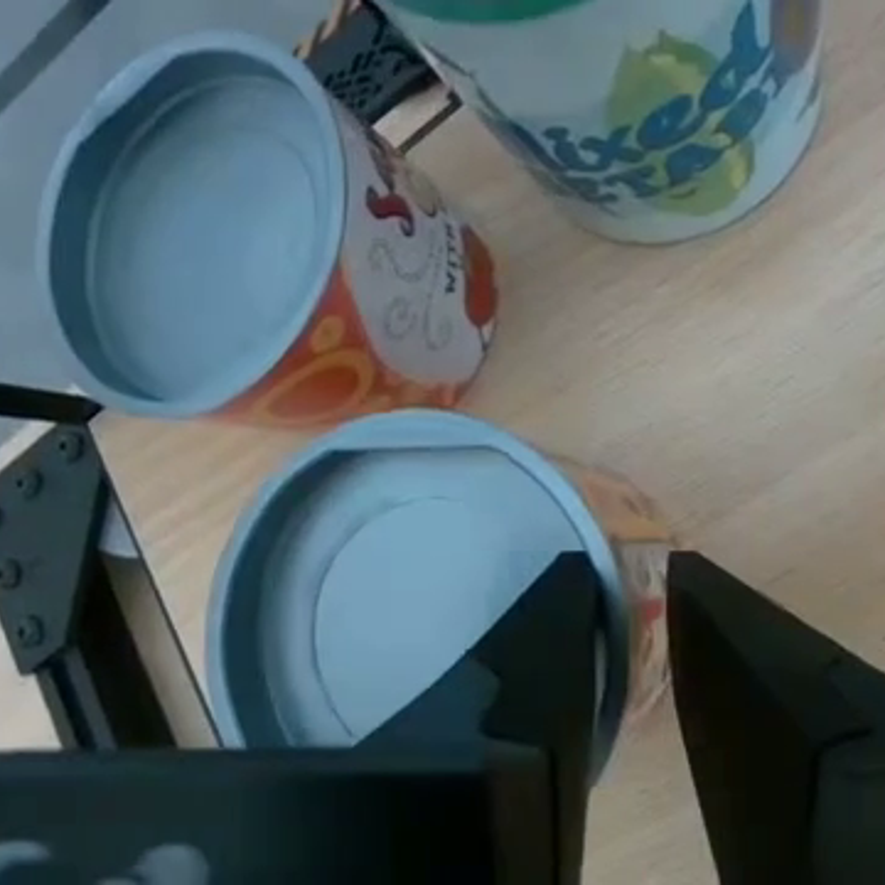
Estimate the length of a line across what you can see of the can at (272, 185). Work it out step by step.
True size: about 5.7 cm
Opposite edges: (257, 421), (281, 50)
Size in pixels = sqrt((281 - 257)^2 + (421 - 50)^2) = 372 px
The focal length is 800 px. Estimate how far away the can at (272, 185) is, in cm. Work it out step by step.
Distance from the camera = focal length * true size / size in pixels = 800 * 5.7 / 372 = 12.3 cm
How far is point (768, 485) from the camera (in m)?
0.152
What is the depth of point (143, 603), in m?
0.242
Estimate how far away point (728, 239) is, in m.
0.159
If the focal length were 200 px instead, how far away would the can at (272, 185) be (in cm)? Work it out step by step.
Distance from the camera = focal length * true size / size in pixels = 200 * 5.7 / 372 = 3.1 cm
